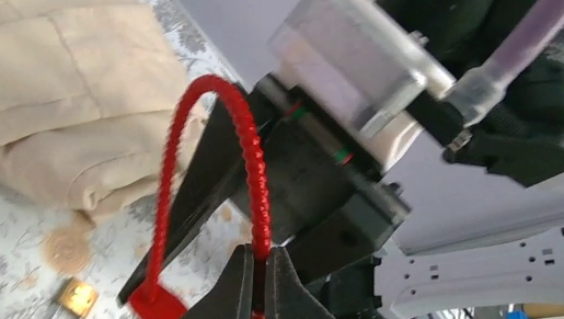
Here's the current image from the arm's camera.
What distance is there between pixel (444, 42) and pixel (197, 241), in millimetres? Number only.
401
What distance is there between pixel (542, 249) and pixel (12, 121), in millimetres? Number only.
476
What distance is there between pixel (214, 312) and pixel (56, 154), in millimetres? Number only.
333
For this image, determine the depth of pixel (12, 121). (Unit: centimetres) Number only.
37.3
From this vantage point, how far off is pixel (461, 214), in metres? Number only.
0.840
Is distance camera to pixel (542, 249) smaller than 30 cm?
No.
